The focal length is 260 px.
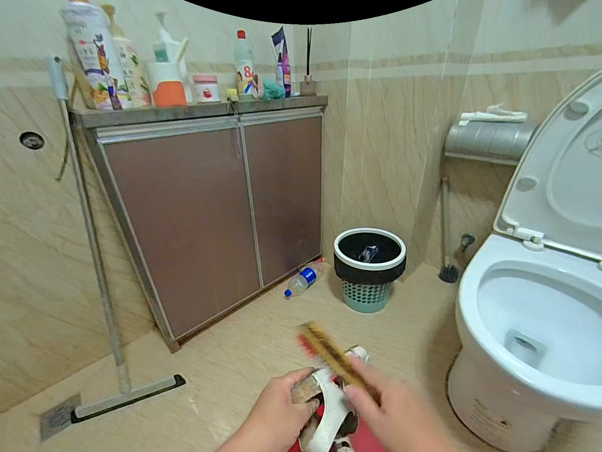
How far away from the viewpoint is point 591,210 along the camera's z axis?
644 millimetres

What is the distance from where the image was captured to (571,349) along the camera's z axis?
637mm

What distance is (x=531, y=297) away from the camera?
71.1 cm

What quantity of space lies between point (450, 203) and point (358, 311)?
1.977 ft

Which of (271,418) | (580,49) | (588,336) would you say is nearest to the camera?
(271,418)

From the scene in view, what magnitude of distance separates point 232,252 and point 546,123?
3.287 ft

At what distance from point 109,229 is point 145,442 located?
0.622m

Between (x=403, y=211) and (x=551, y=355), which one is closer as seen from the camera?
(x=551, y=355)

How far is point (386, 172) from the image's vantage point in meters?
1.063

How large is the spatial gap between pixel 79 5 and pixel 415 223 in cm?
114.6

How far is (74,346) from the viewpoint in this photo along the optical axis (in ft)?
2.830

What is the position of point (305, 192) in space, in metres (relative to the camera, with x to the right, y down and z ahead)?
(0.019, -0.150, 1.152)

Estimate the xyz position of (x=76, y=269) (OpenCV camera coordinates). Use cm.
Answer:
(-69.3, 13.3, 79.8)

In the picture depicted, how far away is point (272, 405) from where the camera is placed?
0.306 metres

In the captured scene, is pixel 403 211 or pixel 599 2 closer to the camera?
pixel 599 2

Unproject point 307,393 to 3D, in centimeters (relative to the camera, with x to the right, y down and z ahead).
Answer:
(0.9, 22.4, 34.6)

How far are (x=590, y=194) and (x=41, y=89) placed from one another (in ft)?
4.423

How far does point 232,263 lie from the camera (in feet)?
3.284

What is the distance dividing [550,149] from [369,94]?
58.3cm

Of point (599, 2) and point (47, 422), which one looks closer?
point (599, 2)

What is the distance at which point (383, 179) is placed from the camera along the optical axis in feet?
3.556

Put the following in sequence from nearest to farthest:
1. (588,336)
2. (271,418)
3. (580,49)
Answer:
1. (271,418)
2. (588,336)
3. (580,49)

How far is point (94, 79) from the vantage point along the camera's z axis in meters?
0.586
